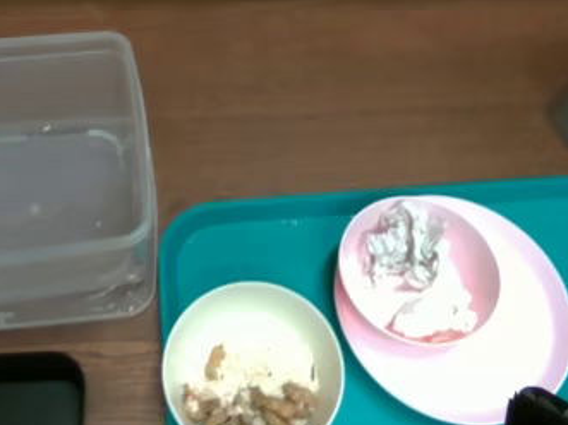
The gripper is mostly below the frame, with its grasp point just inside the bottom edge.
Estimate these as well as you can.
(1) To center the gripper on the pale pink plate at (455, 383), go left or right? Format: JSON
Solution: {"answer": "right"}
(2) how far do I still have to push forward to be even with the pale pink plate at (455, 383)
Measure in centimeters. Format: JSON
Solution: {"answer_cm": 24.2}
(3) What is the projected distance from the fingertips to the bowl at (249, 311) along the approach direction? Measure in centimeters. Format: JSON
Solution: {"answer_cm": 26.2}
